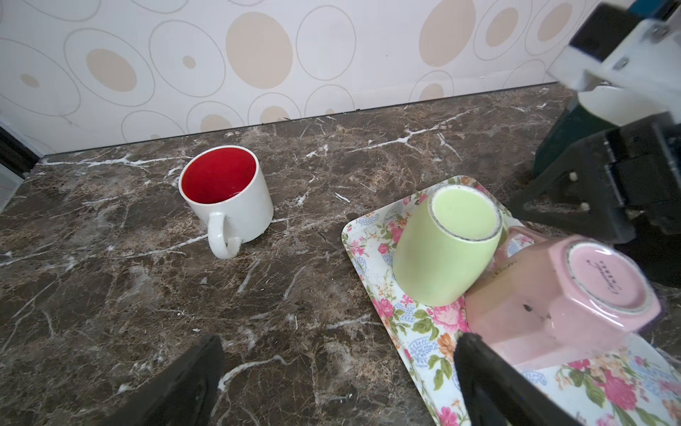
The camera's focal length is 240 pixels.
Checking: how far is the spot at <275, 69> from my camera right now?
Roughly 41.6cm.
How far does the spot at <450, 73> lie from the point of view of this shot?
About 49.1cm from the camera.
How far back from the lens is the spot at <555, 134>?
It's roughly 30.3cm from the lens.
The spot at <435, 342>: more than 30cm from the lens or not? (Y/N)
N
